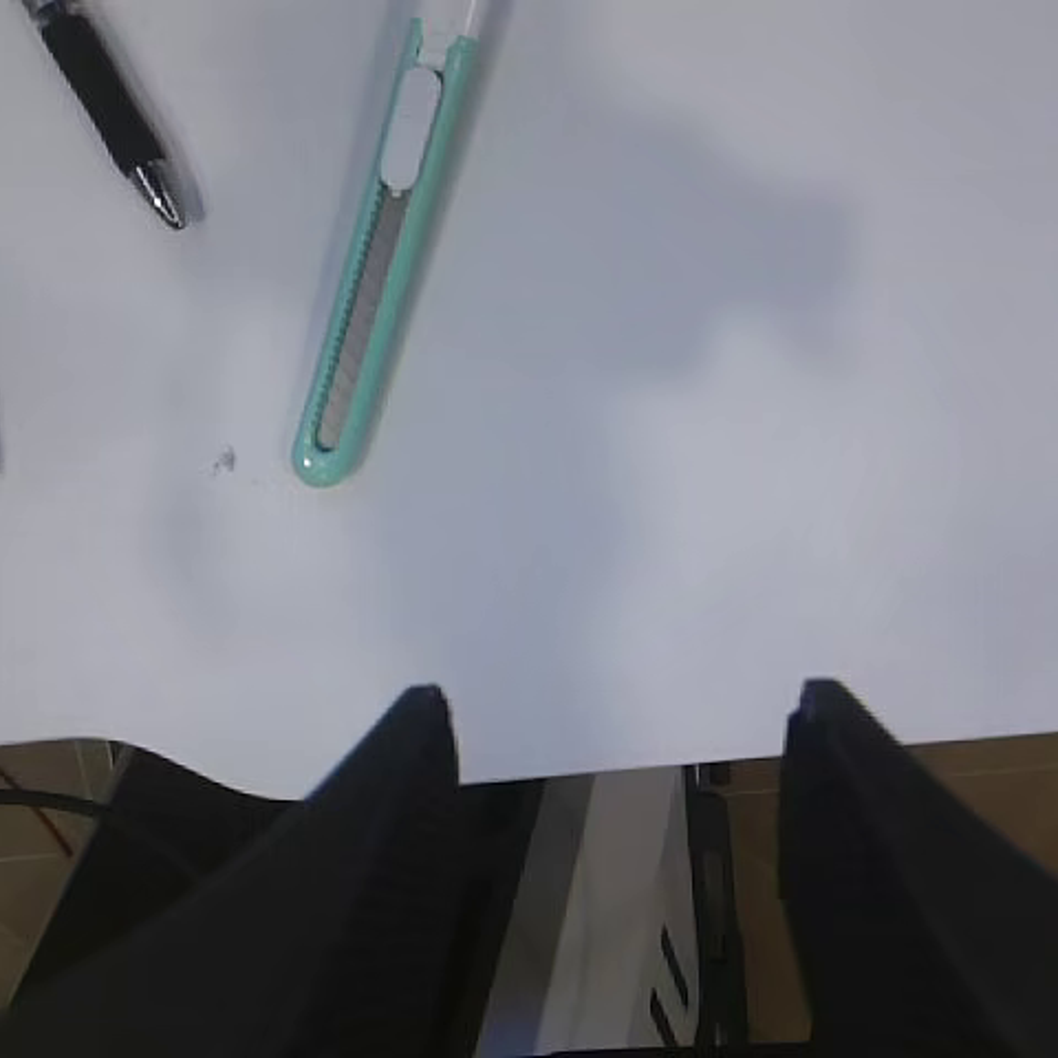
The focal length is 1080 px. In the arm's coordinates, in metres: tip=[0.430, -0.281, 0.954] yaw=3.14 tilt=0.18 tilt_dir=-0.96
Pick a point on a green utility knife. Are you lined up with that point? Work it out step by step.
Green utility knife: pixel (353, 362)
Spot straight below the gripper: (668, 411)
Offset right in the picture ≈ -0.079 m
Offset up in the picture ≈ 0.012 m
Picture right, in the arm's axes = (cos(yaw), sin(yaw)) = (cos(3.14), sin(3.14)) = (-1.000, 0.002)
Picture up, in the arm's axes = (-sin(yaw), cos(yaw)) = (-0.002, -1.000)
Move = offset right × picture right + offset up × picture up = -0.079 × (-1.000, 0.002) + 0.012 × (-0.002, -1.000) = (0.079, -0.012) m
Target = tip + move = (0.430, -0.281) + (0.079, -0.012) = (0.509, -0.293) m
Distance to move = √(0.079² + (-0.012)²) = 0.080 m
Lined up (within 0.02 m)? 0.080 ≥ 0.02, so no
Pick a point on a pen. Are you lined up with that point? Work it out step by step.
Pen: pixel (76, 45)
Spot straight below the gripper: (668, 411)
Offset right in the picture ≈ -0.143 m
Offset up in the picture ≈ 0.087 m
Picture right, in the arm's axes = (cos(yaw), sin(yaw)) = (cos(3.14), sin(3.14)) = (-1.000, 0.002)
Picture up, in the arm's axes = (-sin(yaw), cos(yaw)) = (-0.002, -1.000)
Move = offset right × picture right + offset up × picture up = -0.143 × (-1.000, 0.002) + 0.087 × (-0.002, -1.000) = (0.143, -0.087) m
Target = tip + move = (0.430, -0.281) + (0.143, -0.087) = (0.573, -0.368) m
Distance to move = √(0.143² + (-0.087)²) = 0.167 m
Lined up (within 0.02 m)? 0.167 ≥ 0.02, so no
